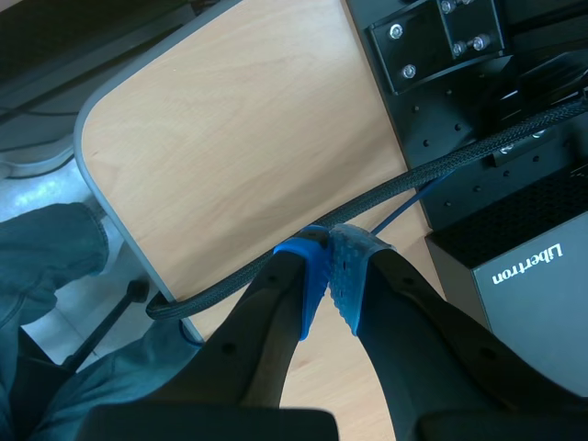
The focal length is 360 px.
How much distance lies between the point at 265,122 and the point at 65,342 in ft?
3.578

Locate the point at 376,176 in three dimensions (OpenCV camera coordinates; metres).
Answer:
(0.068, -0.044, 0.312)

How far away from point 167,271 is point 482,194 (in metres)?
0.287

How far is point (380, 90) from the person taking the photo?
0.288m

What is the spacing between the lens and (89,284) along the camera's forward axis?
101.1 cm

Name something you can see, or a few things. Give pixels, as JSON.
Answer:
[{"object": "black cable", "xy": [395, 188]}]

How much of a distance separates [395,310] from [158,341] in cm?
69.0

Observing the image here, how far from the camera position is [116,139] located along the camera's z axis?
0.274 m

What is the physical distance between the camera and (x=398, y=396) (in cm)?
9.0

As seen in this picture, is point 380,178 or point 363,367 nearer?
point 380,178

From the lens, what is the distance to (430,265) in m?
0.346

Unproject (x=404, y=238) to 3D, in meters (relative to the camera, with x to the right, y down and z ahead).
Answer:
(0.099, 0.010, 0.334)

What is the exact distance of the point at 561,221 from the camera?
0.880 feet

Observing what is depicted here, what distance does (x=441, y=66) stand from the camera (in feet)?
0.893

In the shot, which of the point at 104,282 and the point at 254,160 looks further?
the point at 104,282

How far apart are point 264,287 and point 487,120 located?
29.0 cm

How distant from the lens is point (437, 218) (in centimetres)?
32.5

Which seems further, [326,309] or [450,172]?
[326,309]
